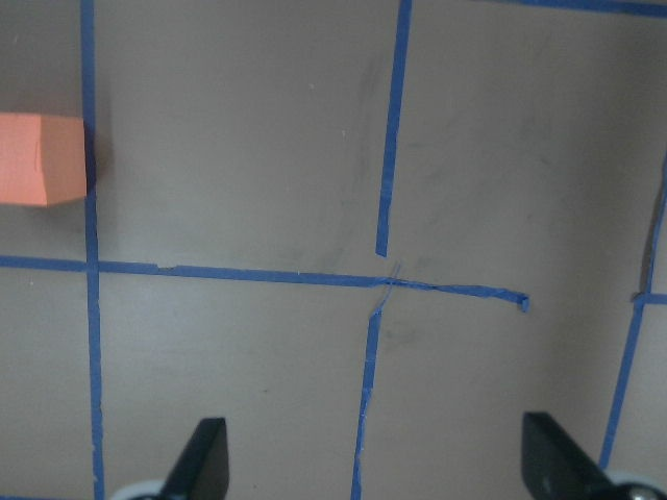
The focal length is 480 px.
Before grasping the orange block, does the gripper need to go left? yep
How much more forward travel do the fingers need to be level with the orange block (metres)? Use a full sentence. Moving straight along its axis, the tool tip reaches the level of the orange block after 0.184 metres.
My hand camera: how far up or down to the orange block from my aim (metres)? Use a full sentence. In the wrist view, the vertical jog that puts the tool tip in line with the orange block is 0.103 metres up.
